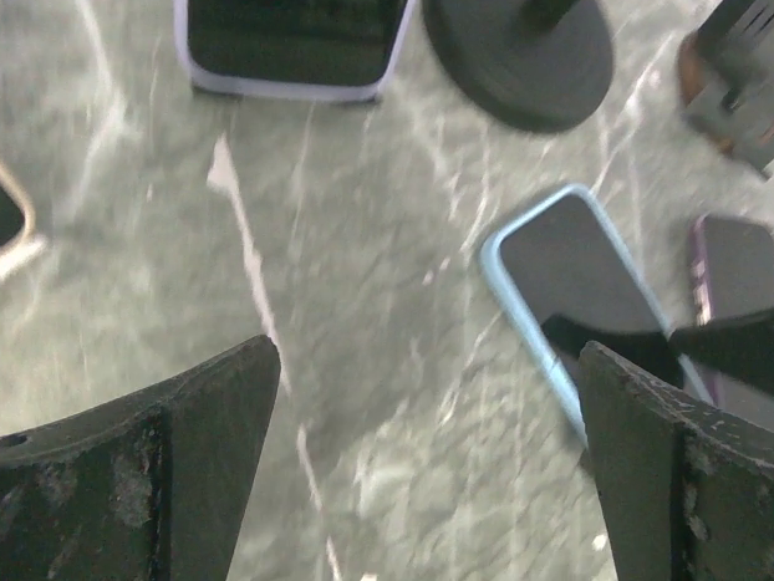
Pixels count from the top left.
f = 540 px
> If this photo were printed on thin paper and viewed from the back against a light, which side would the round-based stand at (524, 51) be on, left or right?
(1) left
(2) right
(1)
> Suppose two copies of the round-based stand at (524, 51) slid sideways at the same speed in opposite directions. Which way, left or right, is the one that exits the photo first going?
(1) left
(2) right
(2)
